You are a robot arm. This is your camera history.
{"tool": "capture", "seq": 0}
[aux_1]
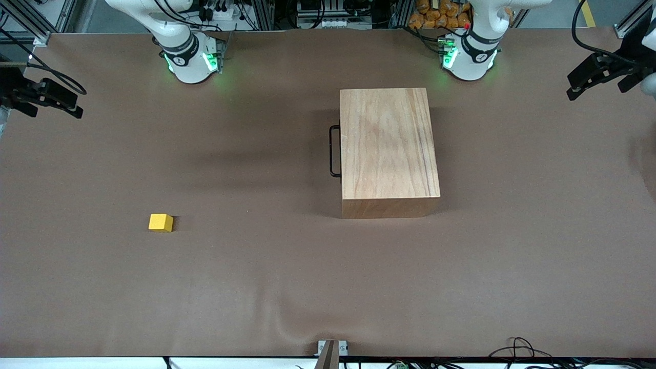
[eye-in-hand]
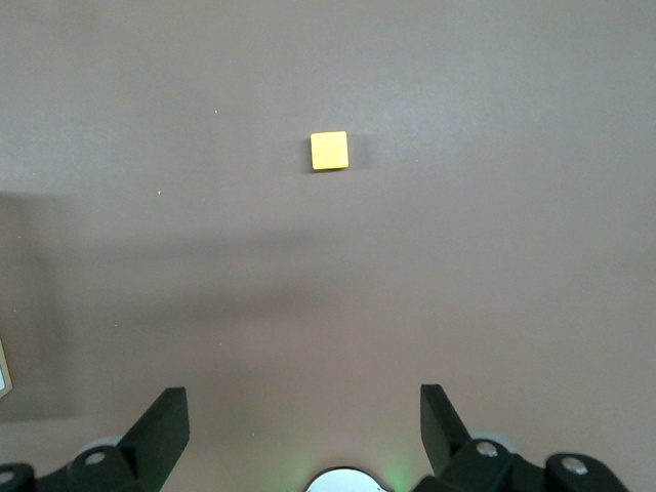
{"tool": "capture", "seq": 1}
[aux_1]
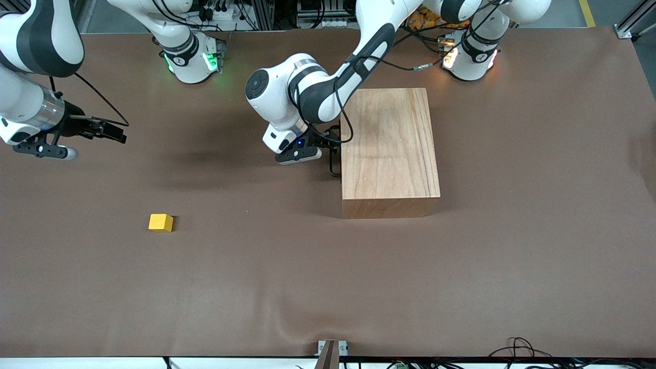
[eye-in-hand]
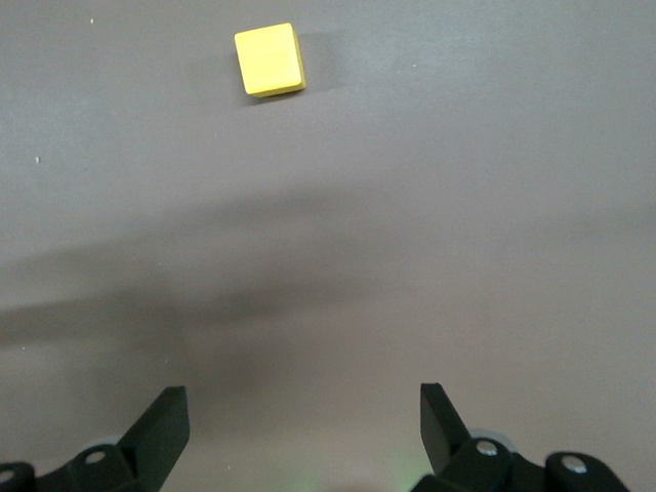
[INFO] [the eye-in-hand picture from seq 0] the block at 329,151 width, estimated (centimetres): 5
